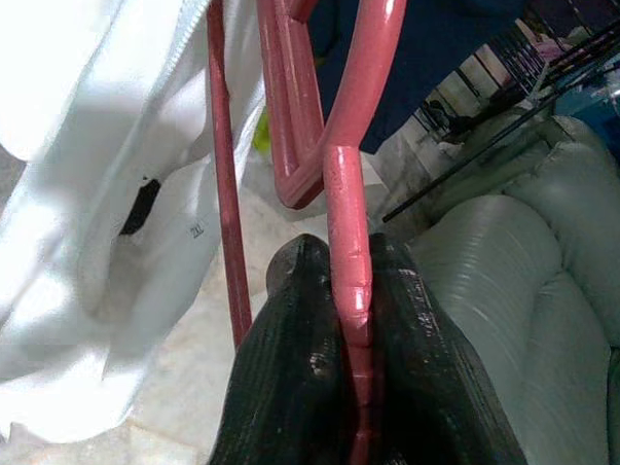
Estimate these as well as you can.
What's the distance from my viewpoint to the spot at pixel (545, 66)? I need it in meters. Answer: 1.191 m
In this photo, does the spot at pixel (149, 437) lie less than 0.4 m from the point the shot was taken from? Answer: no
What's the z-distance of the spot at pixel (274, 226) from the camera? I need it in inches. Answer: 41.3 in
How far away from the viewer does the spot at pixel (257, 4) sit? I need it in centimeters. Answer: 12.8 cm
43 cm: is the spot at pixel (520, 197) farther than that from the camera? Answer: yes
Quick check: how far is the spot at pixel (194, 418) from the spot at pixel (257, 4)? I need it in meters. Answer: 0.801 m
